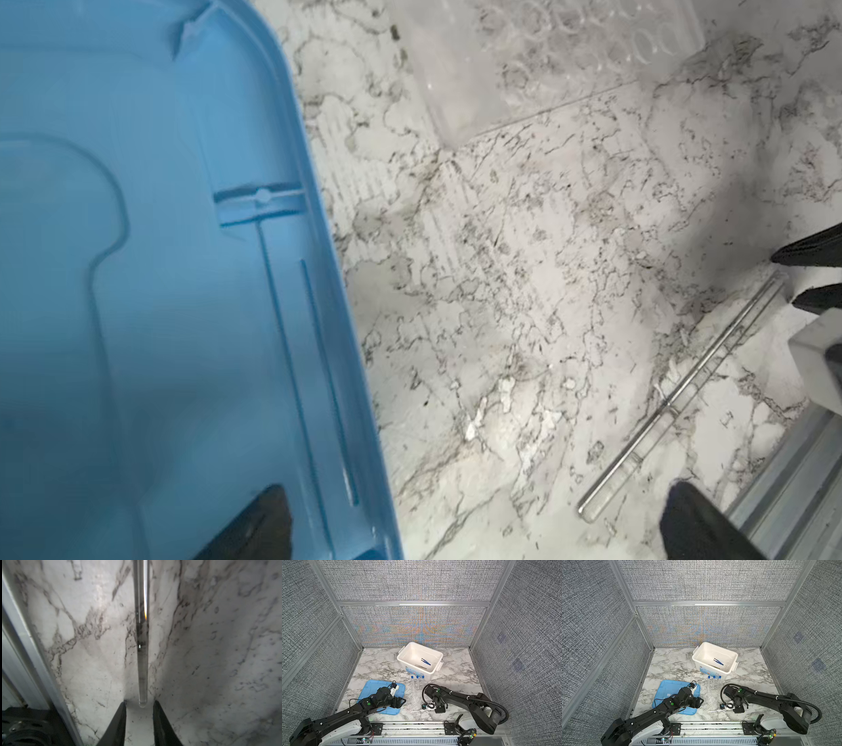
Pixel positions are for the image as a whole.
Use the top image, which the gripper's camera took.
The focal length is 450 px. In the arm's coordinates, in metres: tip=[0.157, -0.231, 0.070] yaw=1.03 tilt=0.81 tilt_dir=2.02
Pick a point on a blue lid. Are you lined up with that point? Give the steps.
Blue lid: at (17, 257)
Where the gripper would land if lowered vertically: (391, 462)
Error right in the image ≈ -0.091 m
Error up in the image ≈ 0.052 m
Image right, in the arm's axes = (cos(yaw), sin(yaw)) = (cos(1.03), sin(1.03)) = (0.515, 0.857)
Image up, in the arm's axes = (-sin(yaw), cos(yaw)) = (-0.857, 0.515)
Move = error right × image right + error up × image up = -0.091 × (0.515, 0.857) + 0.052 × (-0.857, 0.515) = (-0.091, -0.051) m
Target = tip + move = (0.157, -0.231) + (-0.091, -0.051) = (0.066, -0.282) m
Distance to move = √((-0.091)² + (-0.051)²) = 0.104 m
Lined up (within 0.02 m)? 0.104 ≥ 0.02, so no
